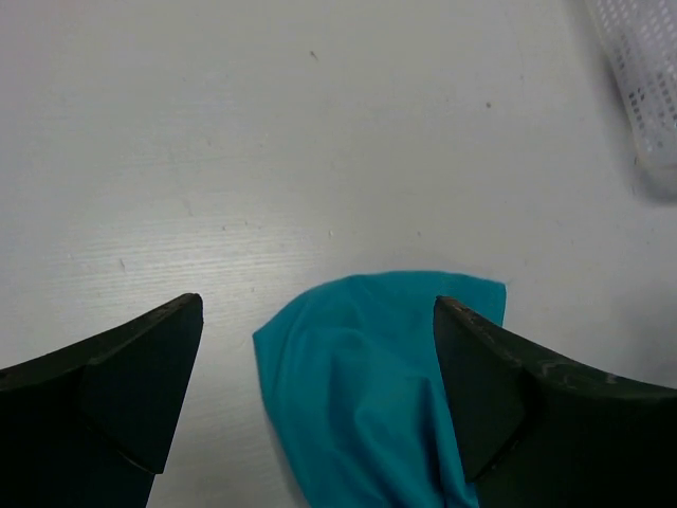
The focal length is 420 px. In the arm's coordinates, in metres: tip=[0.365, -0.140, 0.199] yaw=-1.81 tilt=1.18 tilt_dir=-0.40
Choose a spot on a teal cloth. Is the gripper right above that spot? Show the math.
Teal cloth: pixel (353, 388)
Where the gripper would land: (234, 339)
Error right in the image ~ 0.091 m
Error up in the image ~ -0.036 m
Image right, in the arm's axes = (cos(yaw), sin(yaw)) = (cos(-1.81), sin(-1.81)) = (-0.237, -0.972)
Image up, in the arm's axes = (-sin(yaw), cos(yaw)) = (0.972, -0.237)
Move = error right * image right + error up * image up = 0.091 * (-0.237, -0.972) + (-0.036) * (0.972, -0.237) = (-0.057, -0.080) m
Goal = tip + move = (0.365, -0.140) + (-0.057, -0.080) = (0.308, -0.220) m
Distance to move = sqrt((-0.057)**2 + (-0.080)**2) = 0.098 m
Lined up (within 0.02 m)? 0.098 >= 0.02, so no
